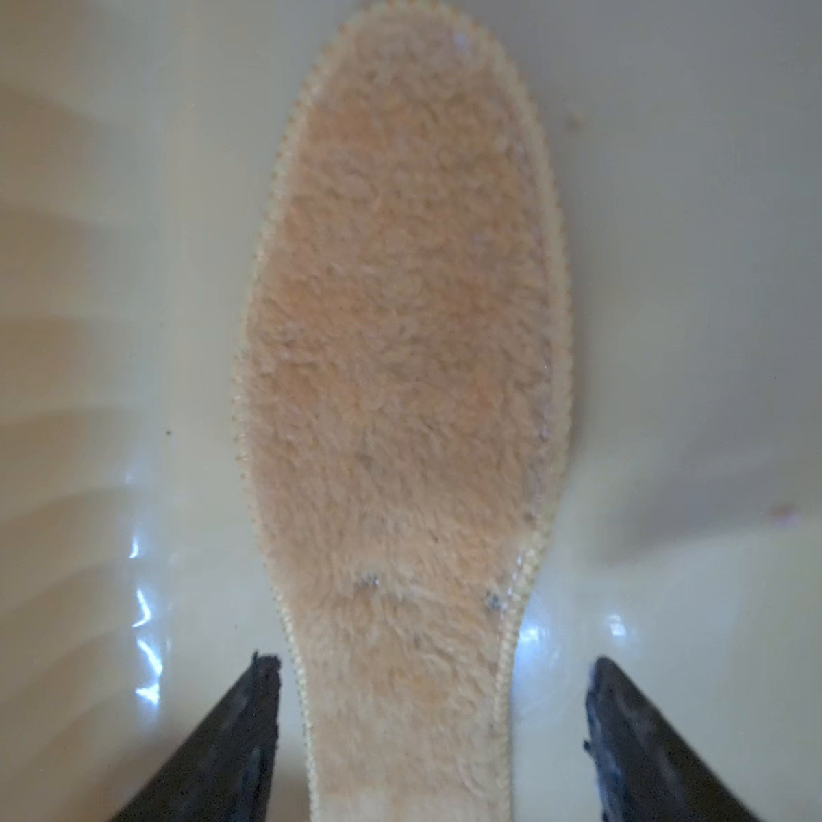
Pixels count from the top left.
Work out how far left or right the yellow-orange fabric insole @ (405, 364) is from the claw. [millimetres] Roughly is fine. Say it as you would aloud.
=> six millimetres left
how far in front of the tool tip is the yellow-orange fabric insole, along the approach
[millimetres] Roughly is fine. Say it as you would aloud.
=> thirty-four millimetres
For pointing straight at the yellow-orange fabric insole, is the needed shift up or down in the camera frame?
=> up
